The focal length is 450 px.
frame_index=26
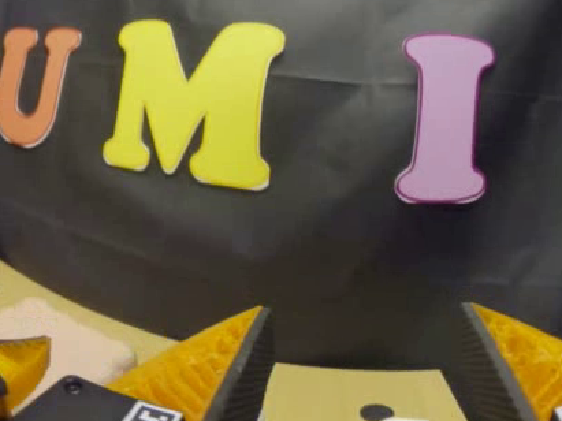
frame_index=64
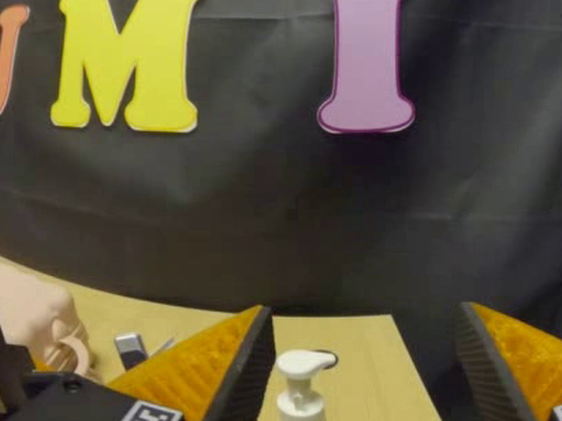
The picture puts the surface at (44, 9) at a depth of 75.2 cm.
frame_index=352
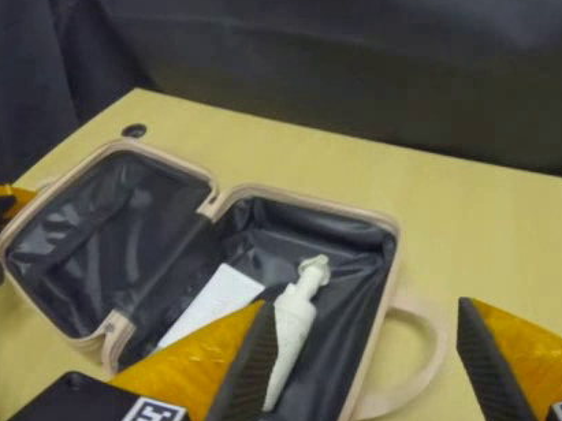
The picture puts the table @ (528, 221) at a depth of 56.8 cm.
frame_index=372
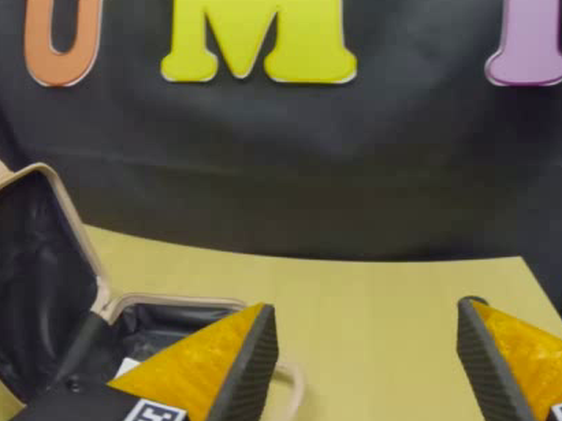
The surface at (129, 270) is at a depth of 86.3 cm.
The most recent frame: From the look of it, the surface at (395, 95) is 70.4 cm from the camera.
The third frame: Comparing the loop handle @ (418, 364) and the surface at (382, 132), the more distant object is the surface at (382, 132).
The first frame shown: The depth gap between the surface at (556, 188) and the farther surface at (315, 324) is 12.2 cm.
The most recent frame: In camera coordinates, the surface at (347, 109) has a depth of 74.0 cm.
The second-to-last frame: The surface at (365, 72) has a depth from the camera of 66.7 cm.
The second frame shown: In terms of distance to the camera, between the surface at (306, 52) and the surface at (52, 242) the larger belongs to the surface at (52, 242).
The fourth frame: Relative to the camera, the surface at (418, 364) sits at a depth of 59.4 cm.
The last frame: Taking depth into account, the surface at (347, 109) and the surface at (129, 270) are 55.1 cm apart.
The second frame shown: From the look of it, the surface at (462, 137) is 73.3 cm from the camera.
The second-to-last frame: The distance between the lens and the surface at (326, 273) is 48.2 cm.
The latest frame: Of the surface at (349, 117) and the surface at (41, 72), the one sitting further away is the surface at (41, 72).
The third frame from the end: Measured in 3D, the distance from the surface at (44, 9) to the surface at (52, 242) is 54.7 cm.
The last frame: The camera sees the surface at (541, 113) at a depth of 66.4 cm.
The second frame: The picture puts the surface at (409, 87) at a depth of 71.8 cm.
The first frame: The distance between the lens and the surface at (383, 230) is 76.6 cm.
